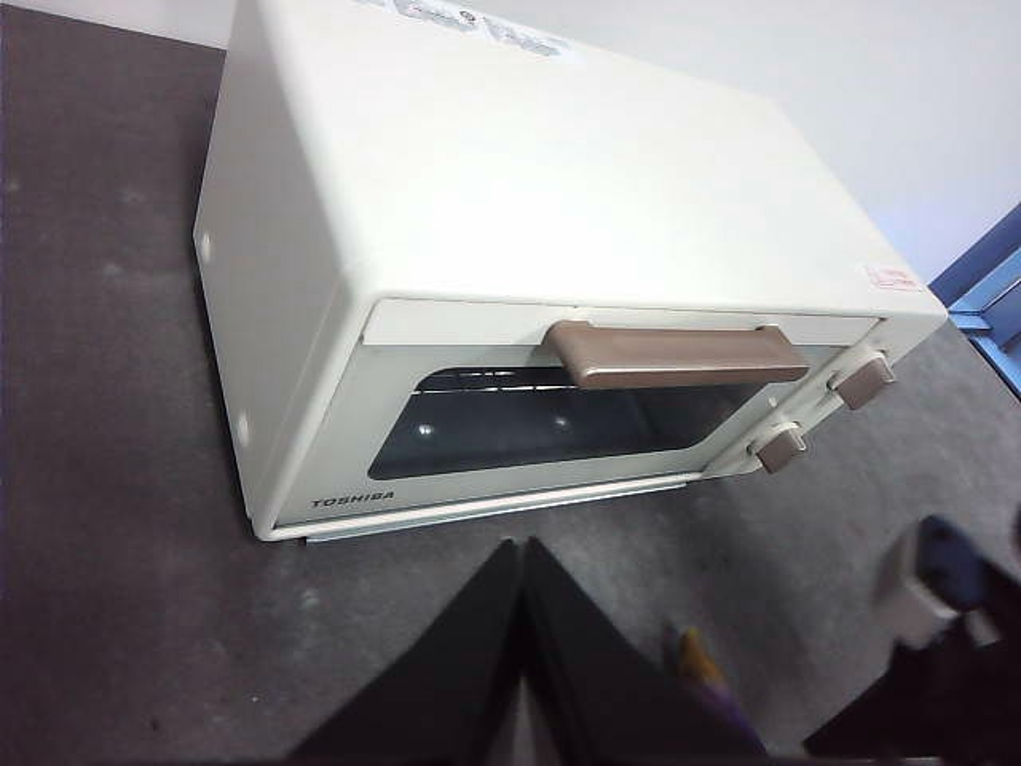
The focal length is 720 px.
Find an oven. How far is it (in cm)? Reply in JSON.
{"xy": [527, 240], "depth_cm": 27.5}
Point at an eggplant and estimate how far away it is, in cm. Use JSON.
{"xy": [702, 679], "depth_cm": 41.3}
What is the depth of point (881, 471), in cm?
68.1
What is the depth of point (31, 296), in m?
0.406
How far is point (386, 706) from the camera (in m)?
0.075
